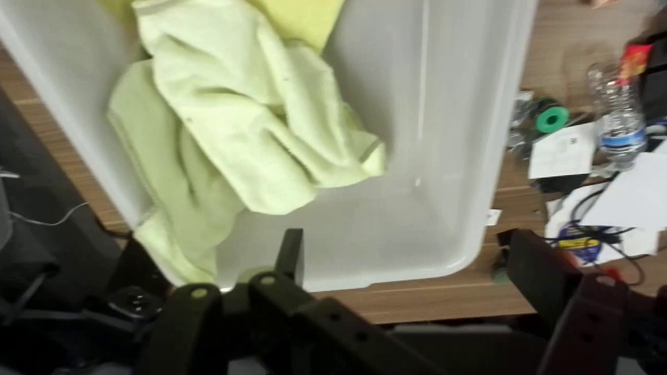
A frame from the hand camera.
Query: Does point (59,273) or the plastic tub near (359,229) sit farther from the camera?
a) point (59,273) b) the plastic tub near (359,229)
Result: a
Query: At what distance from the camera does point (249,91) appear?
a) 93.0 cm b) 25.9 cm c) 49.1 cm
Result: b
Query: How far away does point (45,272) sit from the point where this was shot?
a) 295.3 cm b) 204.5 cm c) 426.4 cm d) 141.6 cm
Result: b
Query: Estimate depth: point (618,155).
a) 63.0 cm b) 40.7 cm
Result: a
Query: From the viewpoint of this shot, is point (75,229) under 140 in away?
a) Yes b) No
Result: a
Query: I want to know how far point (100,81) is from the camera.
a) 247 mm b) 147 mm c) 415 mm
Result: a
